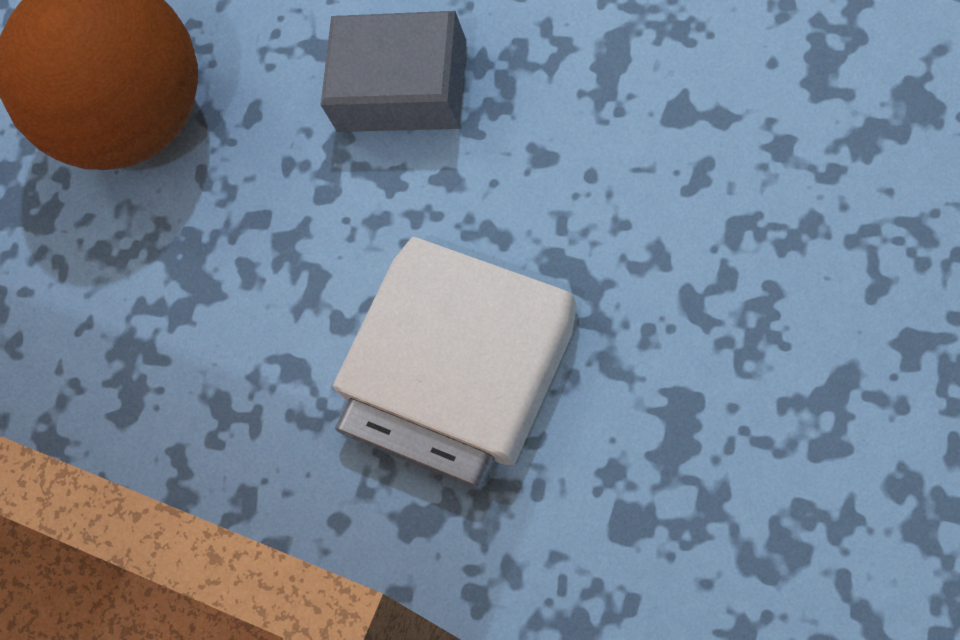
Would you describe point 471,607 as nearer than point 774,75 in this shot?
Yes

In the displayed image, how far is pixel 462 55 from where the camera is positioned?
30.6 cm

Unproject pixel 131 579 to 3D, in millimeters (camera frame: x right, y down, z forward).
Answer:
(-71, 53, 280)

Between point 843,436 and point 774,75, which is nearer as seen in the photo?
point 843,436

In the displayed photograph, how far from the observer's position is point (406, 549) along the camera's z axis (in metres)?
0.274

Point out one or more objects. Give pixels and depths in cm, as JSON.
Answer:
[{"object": "ball", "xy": [97, 78], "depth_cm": 28.1}, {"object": "plug", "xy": [453, 362], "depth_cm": 27.5}]

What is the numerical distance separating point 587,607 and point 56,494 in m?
0.105

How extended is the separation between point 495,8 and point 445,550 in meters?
0.124

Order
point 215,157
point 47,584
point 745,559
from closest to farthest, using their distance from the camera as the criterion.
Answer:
point 745,559, point 47,584, point 215,157

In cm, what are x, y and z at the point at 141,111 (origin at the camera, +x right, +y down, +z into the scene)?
(-7.1, -4.4, 28.8)

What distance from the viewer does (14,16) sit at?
0.288 m

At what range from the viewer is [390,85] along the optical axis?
0.294m

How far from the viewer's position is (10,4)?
340 millimetres

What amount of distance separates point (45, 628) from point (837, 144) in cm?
19.1

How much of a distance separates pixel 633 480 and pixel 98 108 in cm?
13.3

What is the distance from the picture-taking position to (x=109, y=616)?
0.278m

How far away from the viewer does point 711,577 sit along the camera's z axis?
10.29 inches

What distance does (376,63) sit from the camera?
296mm
